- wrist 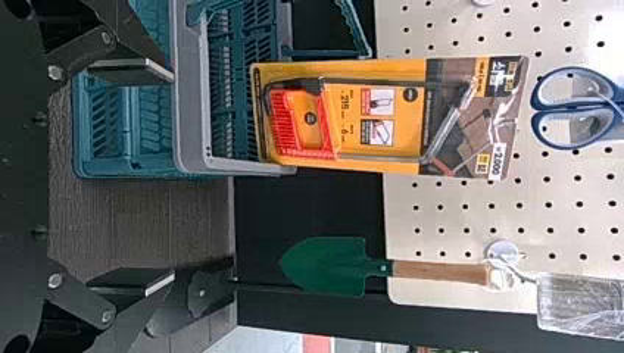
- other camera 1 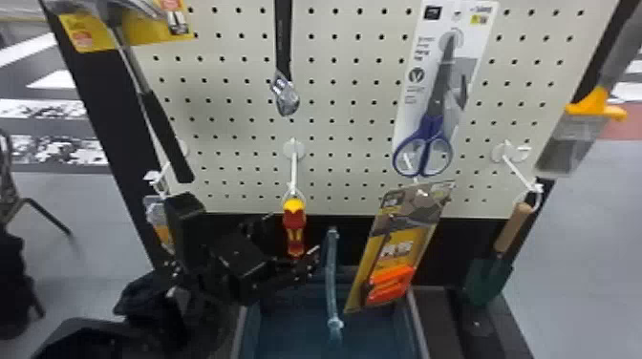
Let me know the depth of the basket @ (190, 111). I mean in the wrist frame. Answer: 25.9 cm.
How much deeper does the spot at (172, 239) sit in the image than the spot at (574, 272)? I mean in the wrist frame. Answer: 8.1 cm.
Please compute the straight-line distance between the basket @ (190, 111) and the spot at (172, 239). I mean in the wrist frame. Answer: 24.2 cm.
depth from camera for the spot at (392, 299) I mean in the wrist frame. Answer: 41.8 cm.
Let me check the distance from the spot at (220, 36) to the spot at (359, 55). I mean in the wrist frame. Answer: 22.7 cm.
